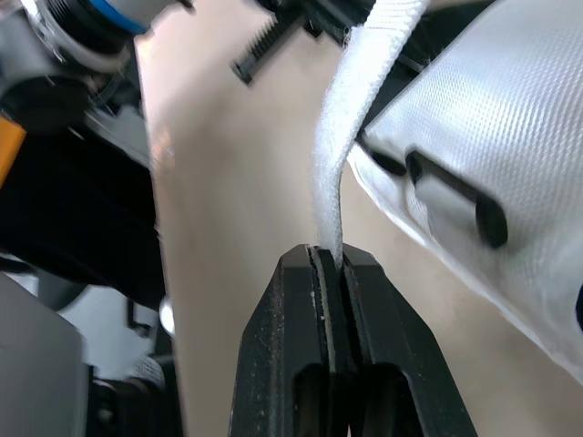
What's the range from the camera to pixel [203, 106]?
about 11.7 in

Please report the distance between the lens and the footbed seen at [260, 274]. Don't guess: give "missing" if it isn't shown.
missing

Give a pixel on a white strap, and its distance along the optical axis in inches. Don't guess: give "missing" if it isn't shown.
[351, 137], 2.9 in

